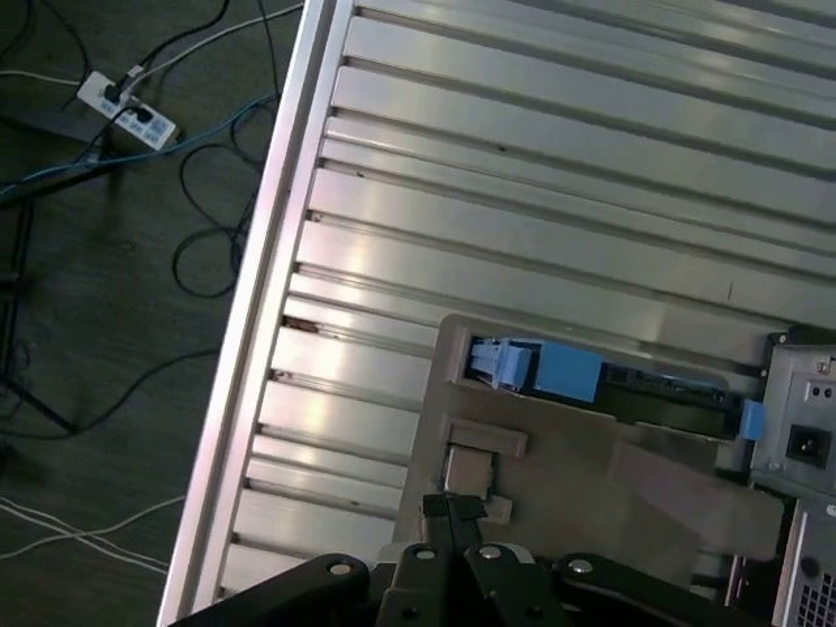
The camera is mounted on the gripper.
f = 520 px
The breadth of the disk at pixel 562,374 is about 26 millimetres.
In this image, the depth of the power strip at pixel 124,110 is roughly 1190 millimetres.
Measured from the camera, the farther of the disk at pixel 562,374 and the holder tray at pixel 627,485 is the holder tray.
